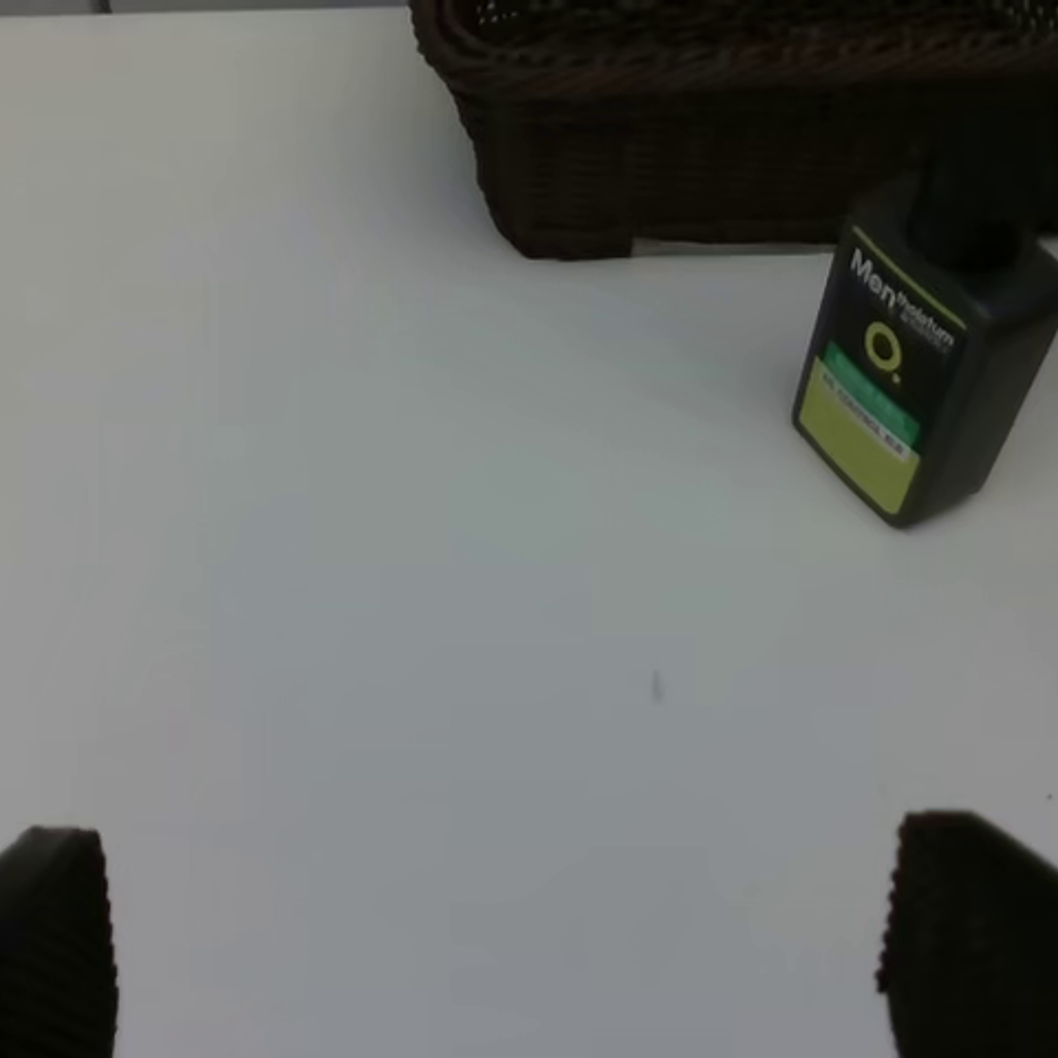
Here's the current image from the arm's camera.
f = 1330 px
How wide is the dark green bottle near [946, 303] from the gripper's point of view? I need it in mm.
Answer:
Approximately 64 mm.
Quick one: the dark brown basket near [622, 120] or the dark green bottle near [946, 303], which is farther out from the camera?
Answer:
The dark brown basket.
